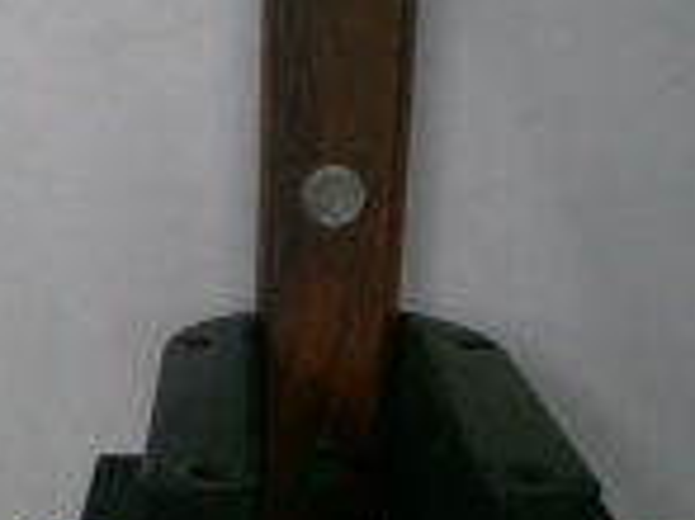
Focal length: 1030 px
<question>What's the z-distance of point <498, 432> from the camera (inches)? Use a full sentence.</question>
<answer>From the viewpoint of this photo, point <498, 432> is 3.0 in away.</answer>
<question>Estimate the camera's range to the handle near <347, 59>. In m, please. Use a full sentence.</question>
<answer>The estimated depth of the handle near <347, 59> from the camera is 0.082 m.</answer>
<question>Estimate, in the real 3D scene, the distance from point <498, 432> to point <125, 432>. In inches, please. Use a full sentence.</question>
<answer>Measured point to point, point <498, 432> and point <125, 432> are 1.8 in apart.</answer>
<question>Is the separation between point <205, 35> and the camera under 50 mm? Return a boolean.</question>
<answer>False</answer>
